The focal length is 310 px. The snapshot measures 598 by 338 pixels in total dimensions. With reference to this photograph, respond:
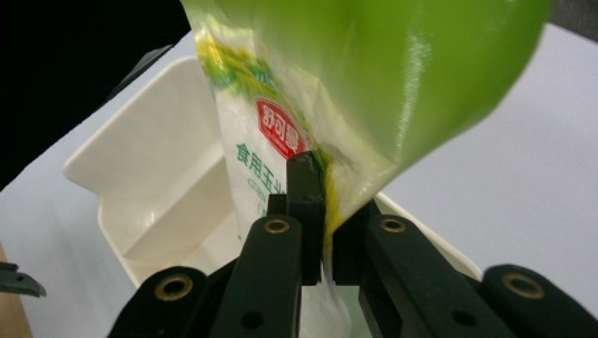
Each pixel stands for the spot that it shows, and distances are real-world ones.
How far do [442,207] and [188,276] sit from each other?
20.8cm

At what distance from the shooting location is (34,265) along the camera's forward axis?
0.29 metres

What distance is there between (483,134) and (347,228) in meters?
0.21

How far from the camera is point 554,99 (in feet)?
0.76

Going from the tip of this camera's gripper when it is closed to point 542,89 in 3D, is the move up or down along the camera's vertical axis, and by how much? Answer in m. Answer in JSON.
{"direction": "up", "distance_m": 0.068}

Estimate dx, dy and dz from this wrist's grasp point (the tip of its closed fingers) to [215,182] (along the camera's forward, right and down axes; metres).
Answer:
(0.105, -0.068, 0.003)

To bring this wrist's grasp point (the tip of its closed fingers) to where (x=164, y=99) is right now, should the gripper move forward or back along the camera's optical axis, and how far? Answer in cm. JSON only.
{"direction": "forward", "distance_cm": 10.5}

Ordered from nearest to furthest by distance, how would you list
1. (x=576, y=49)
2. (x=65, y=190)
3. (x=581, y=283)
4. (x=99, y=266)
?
(x=581, y=283) → (x=576, y=49) → (x=99, y=266) → (x=65, y=190)

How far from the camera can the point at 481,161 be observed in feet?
0.75

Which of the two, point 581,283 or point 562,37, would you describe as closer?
point 581,283

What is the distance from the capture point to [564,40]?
0.25 metres

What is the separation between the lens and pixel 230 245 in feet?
0.82

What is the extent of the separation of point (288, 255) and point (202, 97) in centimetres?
19.8

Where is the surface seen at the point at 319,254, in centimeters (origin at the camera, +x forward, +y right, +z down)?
(8.3, 0.6, 2.3)

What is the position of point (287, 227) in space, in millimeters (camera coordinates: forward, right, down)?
(73, -3, 14)

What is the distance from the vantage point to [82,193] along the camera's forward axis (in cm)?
30.9

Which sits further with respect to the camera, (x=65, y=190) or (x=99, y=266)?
(x=65, y=190)

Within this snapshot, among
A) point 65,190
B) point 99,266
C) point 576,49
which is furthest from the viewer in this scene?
point 65,190

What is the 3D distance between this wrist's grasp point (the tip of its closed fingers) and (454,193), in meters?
0.16

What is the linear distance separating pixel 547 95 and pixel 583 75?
2.9cm

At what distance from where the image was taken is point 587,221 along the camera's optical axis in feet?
0.65

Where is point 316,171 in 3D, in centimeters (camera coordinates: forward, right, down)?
(9.5, 0.6, 0.1)

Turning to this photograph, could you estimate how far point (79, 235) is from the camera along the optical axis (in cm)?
29.2

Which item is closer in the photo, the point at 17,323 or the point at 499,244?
the point at 499,244

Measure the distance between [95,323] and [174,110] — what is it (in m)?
0.19

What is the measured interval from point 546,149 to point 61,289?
1.367 feet

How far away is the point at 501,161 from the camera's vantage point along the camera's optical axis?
0.23 metres
